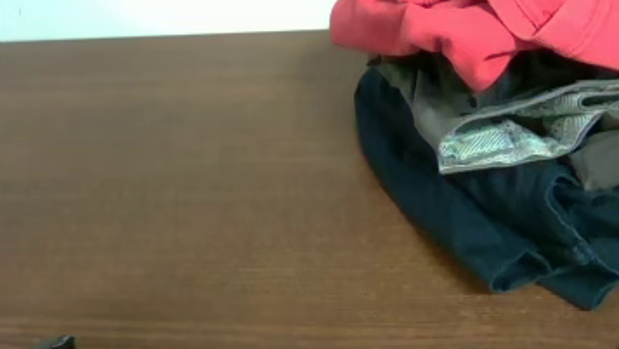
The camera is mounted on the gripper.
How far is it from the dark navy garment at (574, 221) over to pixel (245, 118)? They're about 0.273 meters apart.
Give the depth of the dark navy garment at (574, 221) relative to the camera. 0.298 meters.
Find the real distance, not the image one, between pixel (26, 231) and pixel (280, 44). My estimate is 0.310 meters.
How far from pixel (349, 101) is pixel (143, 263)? The distance is about 0.223 meters.
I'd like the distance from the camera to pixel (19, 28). 0.627 meters.
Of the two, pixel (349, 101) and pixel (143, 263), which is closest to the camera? That would be pixel (143, 263).
